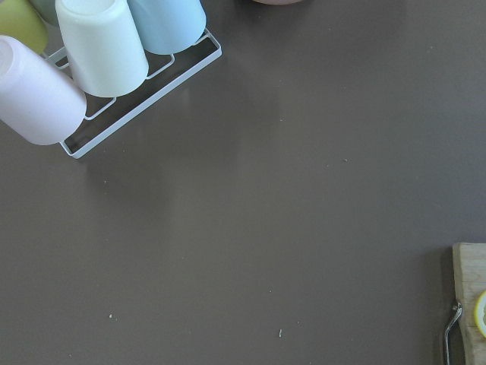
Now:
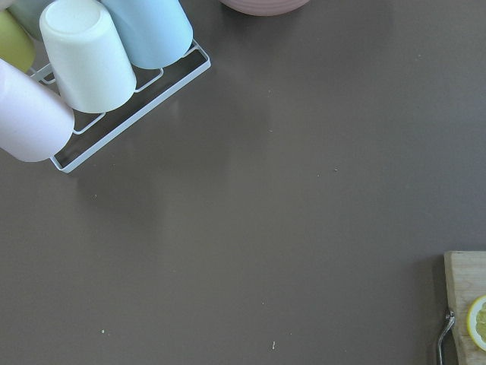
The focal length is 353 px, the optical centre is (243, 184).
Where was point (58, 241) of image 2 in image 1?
[67, 226]
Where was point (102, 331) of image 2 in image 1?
[110, 315]
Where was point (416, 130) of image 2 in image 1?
[427, 122]
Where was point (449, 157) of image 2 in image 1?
[459, 149]
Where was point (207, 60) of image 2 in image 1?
[218, 48]
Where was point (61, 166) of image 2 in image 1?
[71, 151]
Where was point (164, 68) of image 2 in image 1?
[175, 55]
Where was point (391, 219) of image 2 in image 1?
[400, 210]
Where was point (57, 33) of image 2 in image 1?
[72, 14]
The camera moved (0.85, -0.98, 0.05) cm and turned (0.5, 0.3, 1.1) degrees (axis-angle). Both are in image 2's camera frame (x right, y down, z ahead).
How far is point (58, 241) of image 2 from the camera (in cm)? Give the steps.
Same point in image 1: (67, 226)
Lens distortion: small
With the camera's turn undone = (67, 226) rotated by (-0.5, -0.3, -1.1) degrees = (65, 233)
Disparity in y = 233 - 241 = -8 px, too small to triangulate
Depth by eye ≈ 40.7 cm
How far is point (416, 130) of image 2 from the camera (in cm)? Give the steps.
Same point in image 1: (427, 122)
Lens distortion: small
With the camera's turn undone = (427, 122) rotated by (-0.5, -0.3, -1.1) degrees = (423, 122)
Disparity in y = 122 - 130 = -8 px, too small to triangulate
Depth by eye ≈ 41.9 cm
